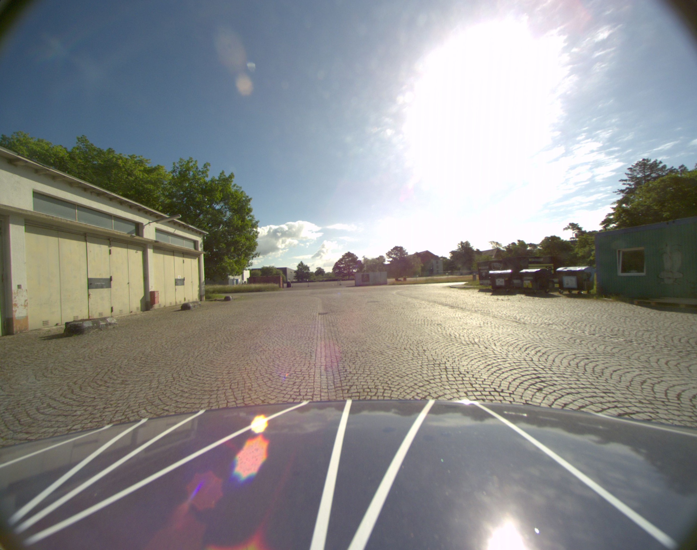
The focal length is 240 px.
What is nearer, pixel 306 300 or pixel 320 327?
pixel 320 327

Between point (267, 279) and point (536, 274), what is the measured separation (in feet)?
144

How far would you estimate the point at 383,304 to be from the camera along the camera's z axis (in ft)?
44.2

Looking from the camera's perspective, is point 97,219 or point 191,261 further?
point 191,261

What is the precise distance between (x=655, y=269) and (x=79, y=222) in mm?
23071

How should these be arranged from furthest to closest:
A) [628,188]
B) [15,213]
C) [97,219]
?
[628,188] → [97,219] → [15,213]

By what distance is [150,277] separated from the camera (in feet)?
45.0

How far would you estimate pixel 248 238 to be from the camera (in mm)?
26373

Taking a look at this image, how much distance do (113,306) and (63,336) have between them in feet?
15.5

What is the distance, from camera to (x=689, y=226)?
8.71 meters

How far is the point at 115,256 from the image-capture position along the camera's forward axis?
1161 cm

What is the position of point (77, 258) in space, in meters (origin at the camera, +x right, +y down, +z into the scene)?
(-10.92, -0.79, 9.82)

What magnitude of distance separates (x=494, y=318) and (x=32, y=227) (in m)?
16.4

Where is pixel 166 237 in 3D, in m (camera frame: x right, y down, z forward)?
(-11.63, -2.52, 15.47)

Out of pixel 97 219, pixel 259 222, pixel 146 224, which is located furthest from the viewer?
pixel 259 222

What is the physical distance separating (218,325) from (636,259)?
18.8 meters

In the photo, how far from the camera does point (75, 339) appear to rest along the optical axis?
725cm

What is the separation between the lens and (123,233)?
12.2 meters

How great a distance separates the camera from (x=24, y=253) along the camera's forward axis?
798 centimetres

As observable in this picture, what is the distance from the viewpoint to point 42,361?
17.9 ft

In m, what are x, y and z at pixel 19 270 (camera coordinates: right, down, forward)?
(-10.52, -0.22, 7.79)

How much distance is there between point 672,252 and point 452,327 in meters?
9.51

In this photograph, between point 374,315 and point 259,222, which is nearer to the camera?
point 374,315
